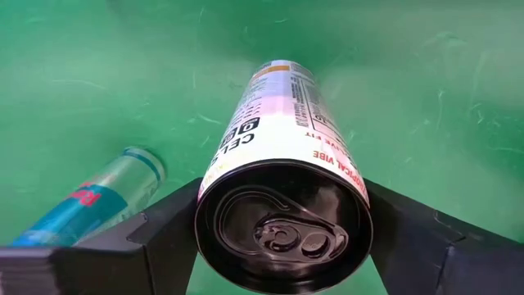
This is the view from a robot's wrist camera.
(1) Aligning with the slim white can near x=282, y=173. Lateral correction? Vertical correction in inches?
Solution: 0.2 left, 0.9 up
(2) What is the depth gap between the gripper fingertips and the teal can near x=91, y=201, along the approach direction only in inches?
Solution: 2.9
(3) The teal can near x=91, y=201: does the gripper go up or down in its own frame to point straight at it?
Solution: down
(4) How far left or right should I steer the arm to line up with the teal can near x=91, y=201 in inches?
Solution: 5.4 left
